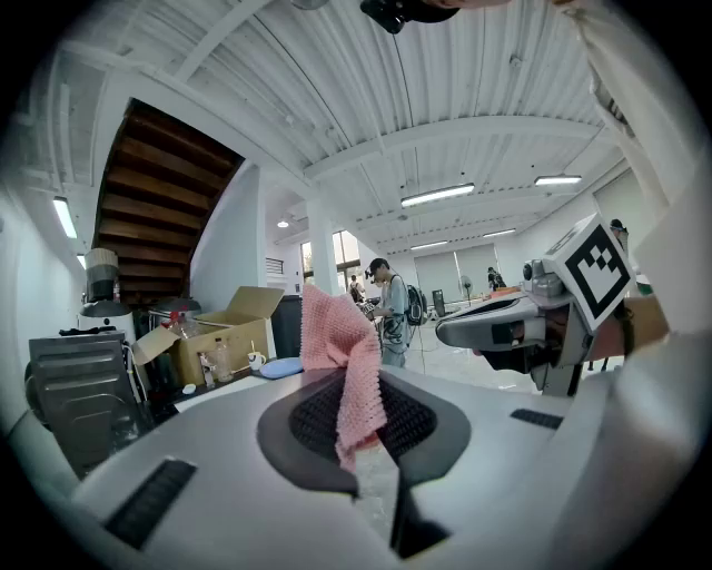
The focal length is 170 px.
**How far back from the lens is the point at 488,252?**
~405.9 cm

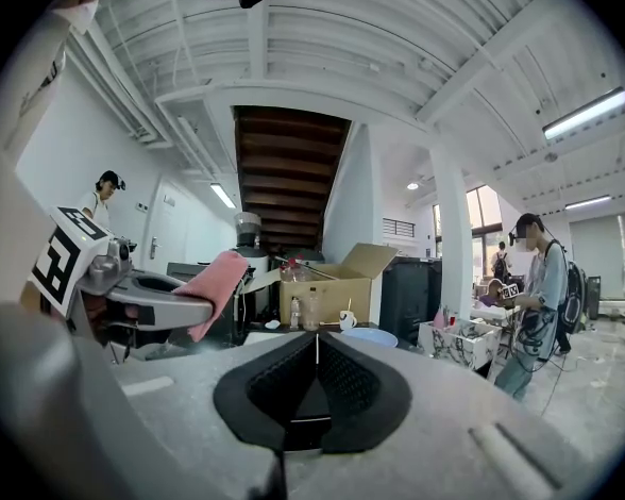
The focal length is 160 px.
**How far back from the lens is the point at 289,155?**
~178.9 cm

